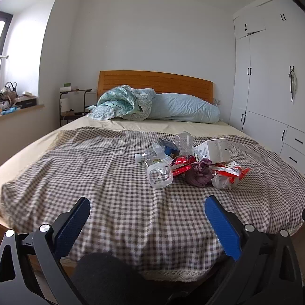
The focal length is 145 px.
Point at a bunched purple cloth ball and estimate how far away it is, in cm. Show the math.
Position in the image: (199, 173)
Endpoints: (197, 161), (199, 187)
Size in pixels = √((199 − 197)² + (187 − 161)²) = 26 px
Real size ≈ 7.5 cm
Distance from the camera = focal length × real size ÷ size in pixels = 145 × 7.5 ÷ 26 = 41.8 cm
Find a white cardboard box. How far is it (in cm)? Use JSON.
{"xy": [215, 150], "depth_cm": 39.1}
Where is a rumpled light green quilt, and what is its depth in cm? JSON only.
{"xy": [123, 103], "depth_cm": 121.8}
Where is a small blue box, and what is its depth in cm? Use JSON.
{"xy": [170, 147], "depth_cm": 55.0}
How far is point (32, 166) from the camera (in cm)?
41.0
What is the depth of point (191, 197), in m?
0.359
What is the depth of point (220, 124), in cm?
151.8
